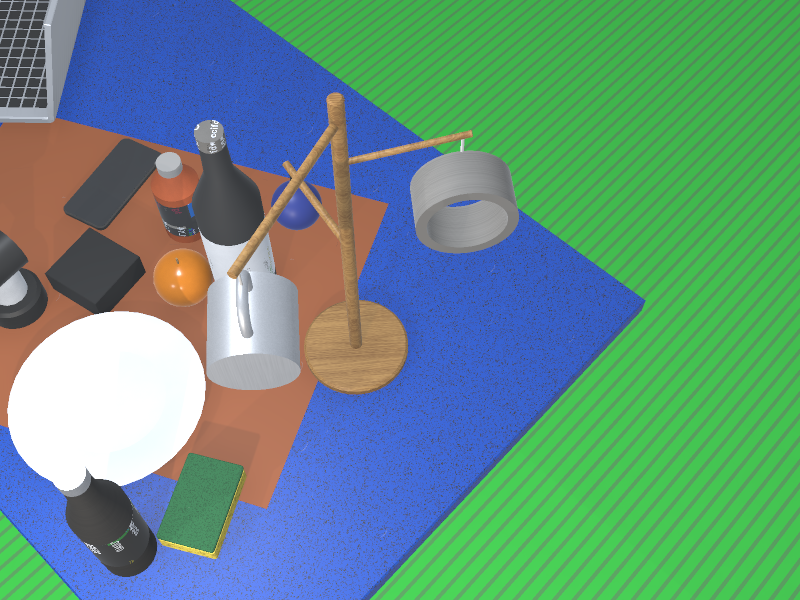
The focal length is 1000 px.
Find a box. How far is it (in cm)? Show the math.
Location: (95, 272)
Opposite edges: (71, 299), (120, 245)
Span in pixels = √((120 - 71)² + (299 - 245)²) = 73 px
Actual span ≈ 8.9 cm
Distance from the camera = focal length × actual span / span in pixels = 1000 × 8.9 / 73 = 121.9 cm
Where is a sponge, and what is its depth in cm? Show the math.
Location: (202, 506)
Opposite edges: (185, 550), (217, 460)
Span in pixels = √((217 - 185)² + (550 - 460)²) = 96 px
Actual span ≈ 10.2 cm
Distance from the camera = focal length × actual span / span in pixels = 1000 × 10.2 / 96 = 106.2 cm
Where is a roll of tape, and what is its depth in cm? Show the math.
Location: (463, 185)
Opposite edges: (413, 210), (514, 193)
Span in pixels = √((514 - 413)² + (210 - 193)²) = 102 px
Actual span ≈ 9.3 cm
Distance from the camera = focal length × actual span / span in pixels = 1000 × 9.3 / 102 = 91.2 cm
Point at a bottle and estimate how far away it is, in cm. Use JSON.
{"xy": [176, 197], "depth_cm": 121.8}
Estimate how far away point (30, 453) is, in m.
1.135
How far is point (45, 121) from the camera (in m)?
1.396
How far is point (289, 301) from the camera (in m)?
0.849
